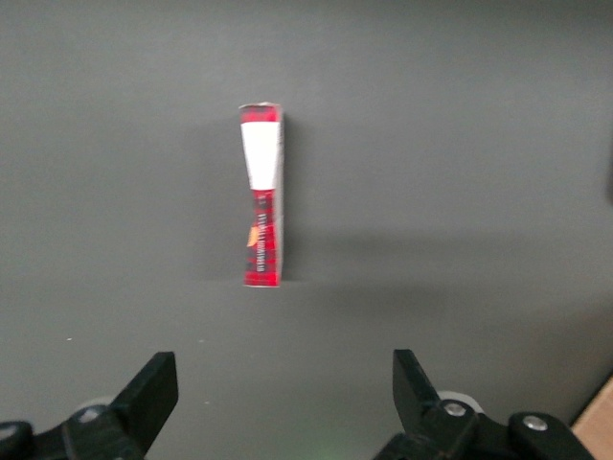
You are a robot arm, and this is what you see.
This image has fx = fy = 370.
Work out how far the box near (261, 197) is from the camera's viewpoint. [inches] 16.6 in, roughly.
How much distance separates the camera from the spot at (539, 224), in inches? Close to 20.8 in.
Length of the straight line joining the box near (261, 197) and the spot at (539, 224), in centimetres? About 39.9 cm apart.
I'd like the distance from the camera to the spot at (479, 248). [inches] 21.2 in or so.
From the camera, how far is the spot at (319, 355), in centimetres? Approximately 58.3 cm.
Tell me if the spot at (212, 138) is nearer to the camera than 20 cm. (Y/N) N
